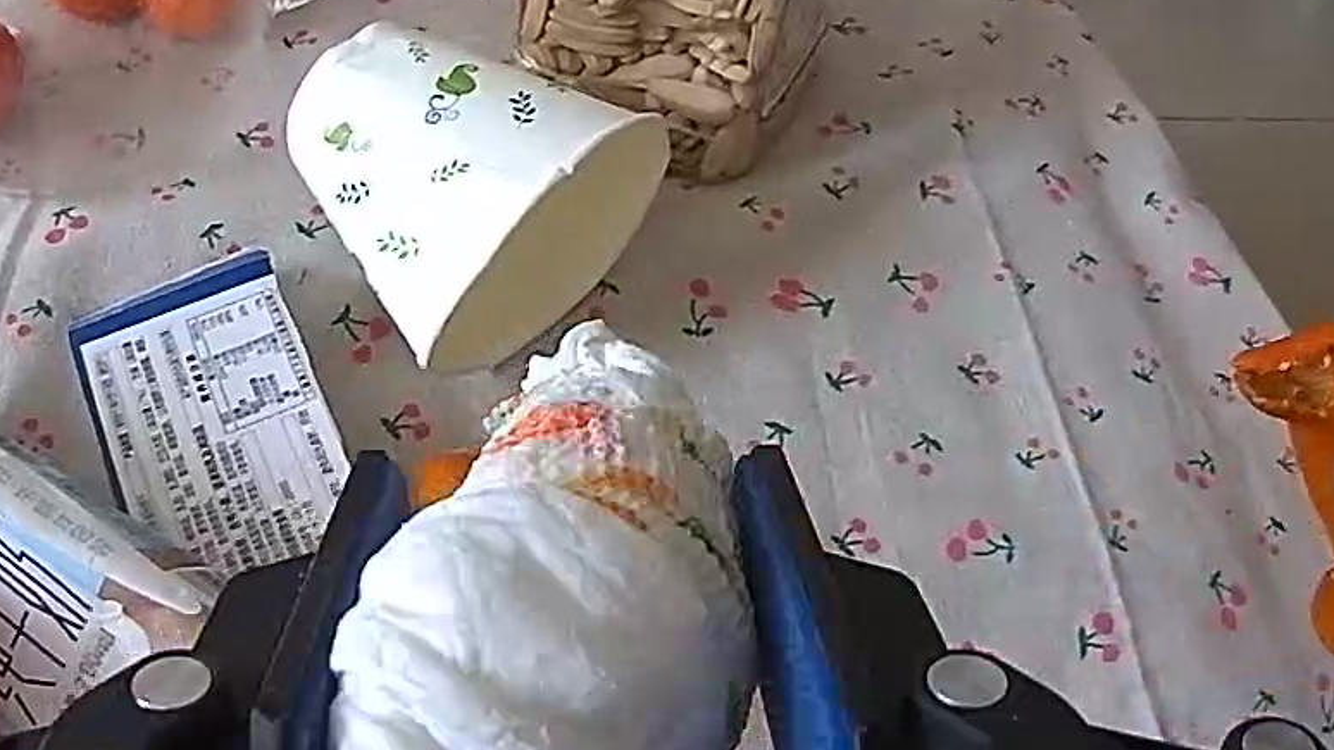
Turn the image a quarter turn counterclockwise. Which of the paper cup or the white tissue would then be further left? the paper cup
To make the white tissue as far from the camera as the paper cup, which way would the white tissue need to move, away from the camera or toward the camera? away from the camera
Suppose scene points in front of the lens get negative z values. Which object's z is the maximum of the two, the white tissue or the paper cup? the white tissue
